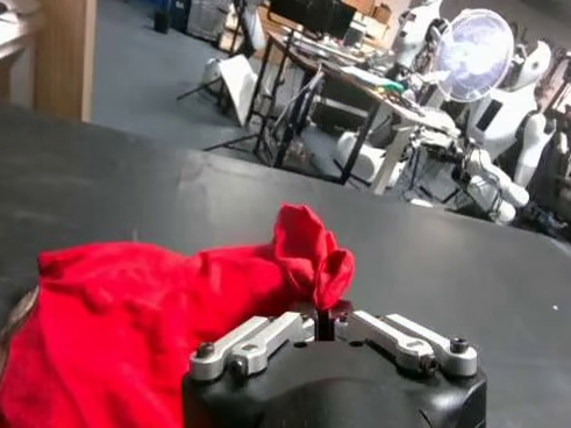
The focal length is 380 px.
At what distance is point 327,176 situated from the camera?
2781 millimetres

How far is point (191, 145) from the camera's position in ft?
8.185

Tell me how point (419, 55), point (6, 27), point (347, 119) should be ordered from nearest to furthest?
point (6, 27), point (419, 55), point (347, 119)

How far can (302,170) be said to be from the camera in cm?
271.8

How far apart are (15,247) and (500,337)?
503 millimetres

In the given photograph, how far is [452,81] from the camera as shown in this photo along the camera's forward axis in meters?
1.534

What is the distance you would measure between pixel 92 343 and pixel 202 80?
373.1cm

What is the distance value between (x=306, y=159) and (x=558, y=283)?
2445 millimetres

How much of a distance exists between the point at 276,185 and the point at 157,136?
2.080 metres

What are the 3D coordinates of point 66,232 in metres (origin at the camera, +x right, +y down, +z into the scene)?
(-0.195, 0.016, 0.350)

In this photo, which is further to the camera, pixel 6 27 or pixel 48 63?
pixel 48 63

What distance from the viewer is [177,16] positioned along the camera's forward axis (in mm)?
5573

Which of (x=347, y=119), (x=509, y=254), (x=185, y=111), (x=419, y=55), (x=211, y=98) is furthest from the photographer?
(x=347, y=119)

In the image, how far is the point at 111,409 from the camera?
21.7 centimetres

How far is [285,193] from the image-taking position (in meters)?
0.560

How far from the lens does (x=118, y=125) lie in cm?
240.0

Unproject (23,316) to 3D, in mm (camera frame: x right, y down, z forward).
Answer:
(-169, 66, 254)

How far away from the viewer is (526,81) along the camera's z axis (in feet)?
5.832

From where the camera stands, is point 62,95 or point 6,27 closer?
point 6,27

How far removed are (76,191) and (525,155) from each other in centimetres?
190.1

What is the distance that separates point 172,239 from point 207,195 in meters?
0.104

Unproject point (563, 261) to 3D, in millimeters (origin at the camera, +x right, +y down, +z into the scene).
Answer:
(548, 93, 718)

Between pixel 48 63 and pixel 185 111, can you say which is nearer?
pixel 48 63
